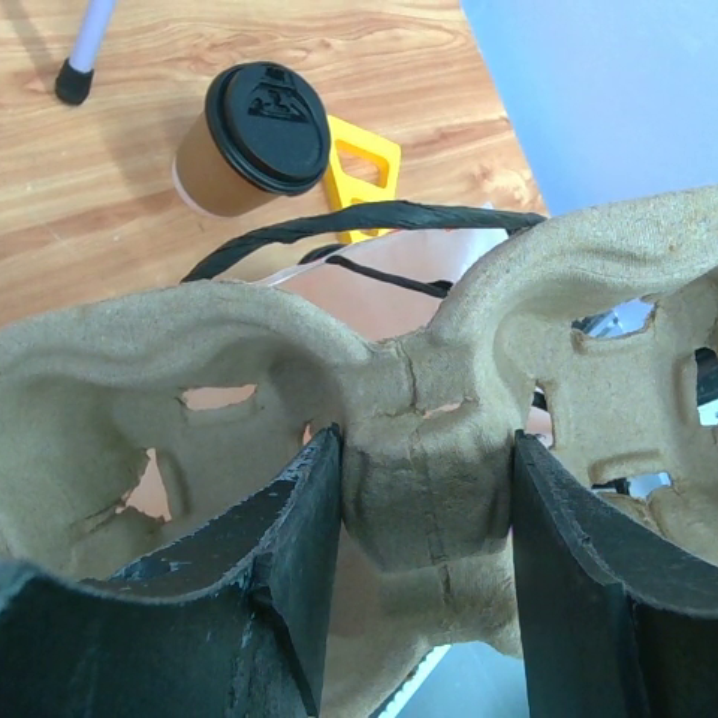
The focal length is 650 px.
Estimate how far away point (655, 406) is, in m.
0.16
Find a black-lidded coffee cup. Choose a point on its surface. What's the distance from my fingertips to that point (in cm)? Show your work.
Where the fingertips would meet: at (429, 441), depth ≈ 14.9 cm
Black-lidded coffee cup: at (253, 150), depth ≈ 40.3 cm
Forward = object depth - fingertip depth = 40.3 - 14.9 = 25.4 cm
Right of the fingertips ≈ -11.2 cm
Down from the fingertips ≈ -15.2 cm
Distance = sqrt(forward^2 + right^2 + down^2) = sqrt(25.4^2 + (-11.2)^2 + (-15.2)^2) = 31.6 cm
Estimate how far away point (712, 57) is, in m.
0.71
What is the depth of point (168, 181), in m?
0.47
